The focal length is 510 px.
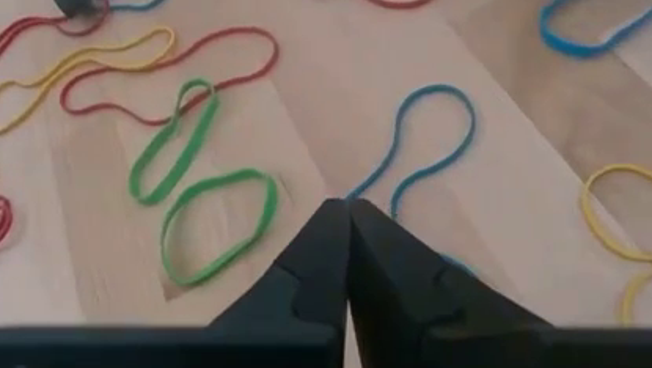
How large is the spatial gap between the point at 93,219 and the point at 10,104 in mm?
127

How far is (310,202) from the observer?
237mm

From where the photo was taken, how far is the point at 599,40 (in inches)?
8.89

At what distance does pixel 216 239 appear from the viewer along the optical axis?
24.4cm

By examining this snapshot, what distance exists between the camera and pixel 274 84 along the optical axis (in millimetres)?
269

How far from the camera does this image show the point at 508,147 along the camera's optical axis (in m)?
0.22

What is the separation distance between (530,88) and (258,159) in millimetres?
131

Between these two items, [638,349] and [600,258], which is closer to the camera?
[638,349]

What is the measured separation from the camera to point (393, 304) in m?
0.08

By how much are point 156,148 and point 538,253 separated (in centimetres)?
19.6

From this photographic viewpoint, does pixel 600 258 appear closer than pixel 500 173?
Yes

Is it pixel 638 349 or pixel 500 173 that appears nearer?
pixel 638 349

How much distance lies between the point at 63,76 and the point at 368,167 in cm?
22.0

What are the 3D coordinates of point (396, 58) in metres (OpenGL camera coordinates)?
(0.035, 0.063, -0.253)

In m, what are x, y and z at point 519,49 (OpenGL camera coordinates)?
(0.089, 0.062, -0.235)

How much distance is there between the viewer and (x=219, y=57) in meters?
0.29

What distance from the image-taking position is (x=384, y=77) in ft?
0.82

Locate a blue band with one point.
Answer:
(420, 153)
